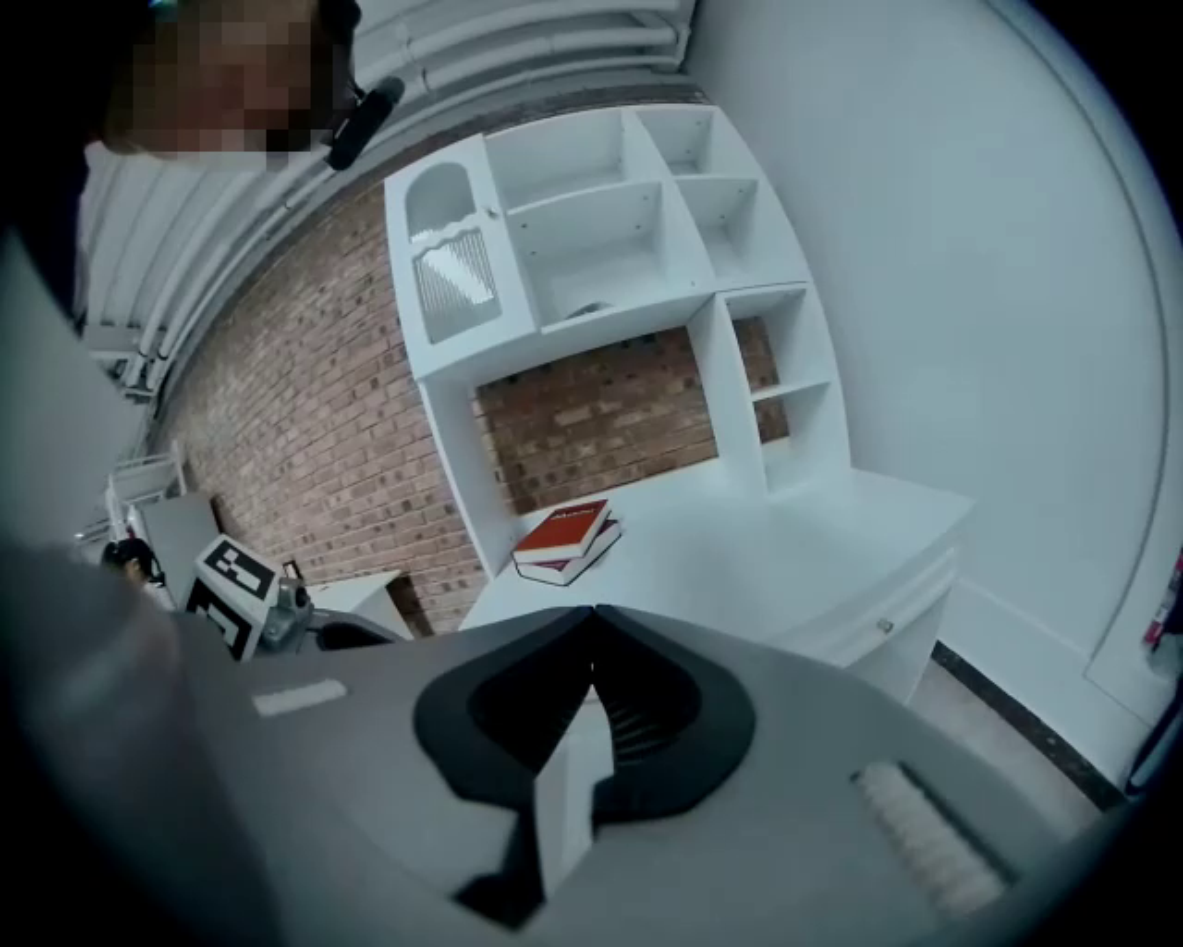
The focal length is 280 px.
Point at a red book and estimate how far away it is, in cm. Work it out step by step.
Location: (568, 531)
Edges: (519, 542), (599, 526)
Apparent size = √((599 - 519)² + (542 - 526)²) = 82 px
Actual size ≈ 18.9 cm
Distance from the camera = focal length · actual size / apparent size = 280 · 18.9 / 82 = 64.5 cm
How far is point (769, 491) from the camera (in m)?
0.653
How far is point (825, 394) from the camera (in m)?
0.612
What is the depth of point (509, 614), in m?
0.481
